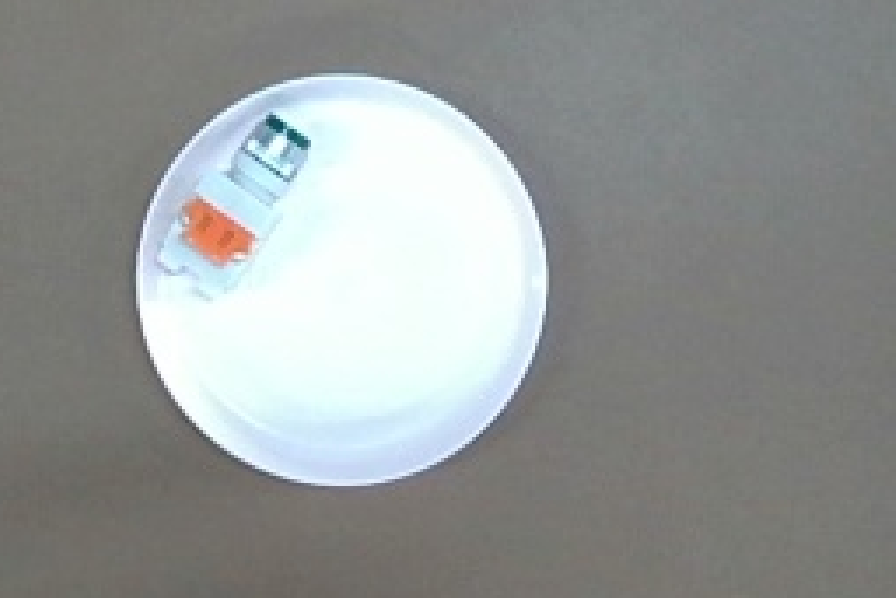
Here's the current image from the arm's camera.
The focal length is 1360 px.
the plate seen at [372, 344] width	18.4 cm.
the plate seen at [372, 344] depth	62.9 cm.
